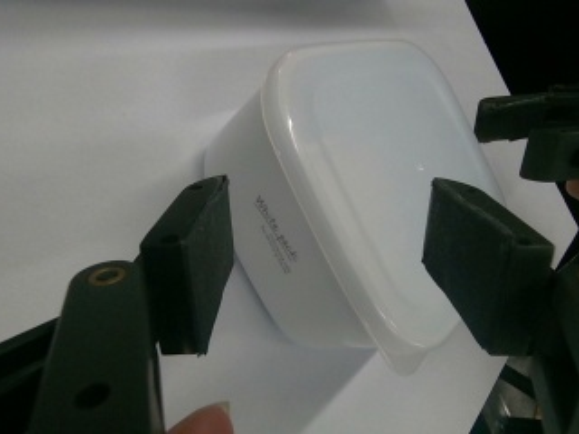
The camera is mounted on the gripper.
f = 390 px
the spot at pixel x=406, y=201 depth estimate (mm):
144
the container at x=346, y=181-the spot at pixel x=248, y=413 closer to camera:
container at x=346, y=181
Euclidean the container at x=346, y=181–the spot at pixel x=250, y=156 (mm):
35
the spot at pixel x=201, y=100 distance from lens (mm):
183
